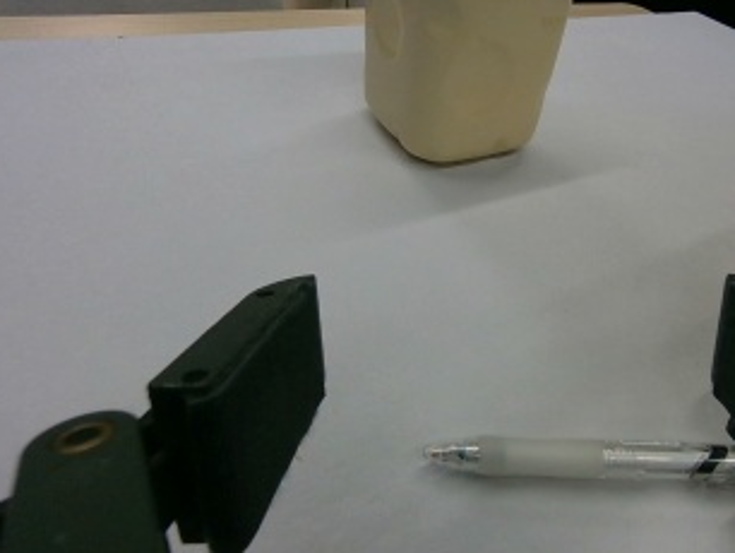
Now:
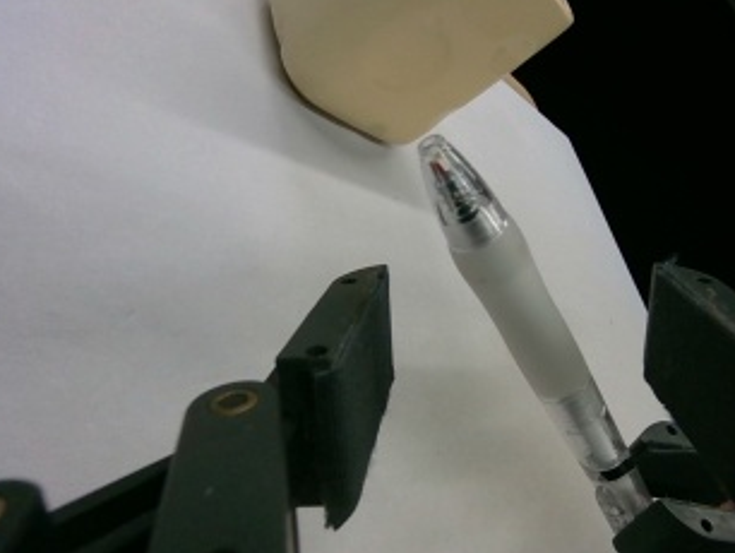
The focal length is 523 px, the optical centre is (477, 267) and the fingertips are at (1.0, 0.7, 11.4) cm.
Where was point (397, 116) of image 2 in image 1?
[506, 125]
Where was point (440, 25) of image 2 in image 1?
[485, 40]
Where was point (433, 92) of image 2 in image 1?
[518, 88]
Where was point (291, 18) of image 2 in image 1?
[393, 115]
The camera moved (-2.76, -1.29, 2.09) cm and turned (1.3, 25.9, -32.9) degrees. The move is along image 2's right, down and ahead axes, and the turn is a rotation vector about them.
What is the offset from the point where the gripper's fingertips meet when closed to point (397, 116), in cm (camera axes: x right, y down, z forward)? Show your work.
Same point in image 1: (506, 125)
Lens distortion: small
Without the rotation = (506, 125) rotated by (-1.3, -25.9, 32.9) degrees = (349, 103)
Parallax in x = 349 - 397 = -48 px
Pixels from centre = 349 - 477 = -128 px
Depth = (focal length * move right - pixels from centre * move ahead) / parallax = (523 * (-2.76) - (-128) * 2.09) / (-48) = (-1443.48 - (-267.52)) / (-48) = -1175.96 / (-48) = 24.5 cm
Right of the camera = (x - centre x) * depth / focal length = (397 - 477) * 24.5 / 523 = -3.7 cm
Down from the camera = (y - centre y) * depth / focal length = (116 - 267) * 24.5 / 523 = -7.1 cm
From the fingertips = (right, down, depth) - fingertips = (-3.7, -7.1, 24.5) - (1.0, 0.7, 11.4) = (-4.7, -7.8, 13.1) cm
Would closing now pinch that exact spot? no
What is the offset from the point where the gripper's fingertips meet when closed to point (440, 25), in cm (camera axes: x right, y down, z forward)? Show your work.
Same point in image 1: (485, 40)
Lens distortion: small
Without the rotation = (485, 40) rotated by (-1.3, -25.9, 32.9) degrees = (379, 19)
Parallax in x = 379 - 440 = -61 px
Pixels from centre = 379 - 477 = -98 px
Depth = (focal length * move right - pixels from centre * move ahead) / parallax = (523 * (-2.76) - (-98) * 2.09) / (-61) = (-1443.48 - (-204.82)) / (-61) = -1238.66 / (-61) = 20.3 cm
Right of the camera = (x - centre x) * depth / focal length = (440 - 477) * 20.3 / 523 = -1.4 cm
Down from the camera = (y - centre y) * depth / focal length = (25 - 267) * 20.3 / 523 = -9.4 cm
From the fingertips = (right, down, depth) - fingertips = (-1.4, -9.4, 20.3) - (1.0, 0.7, 11.4) = (-2.4, -10.1, 8.9) cm
Would closing now pinch that exact spot? no
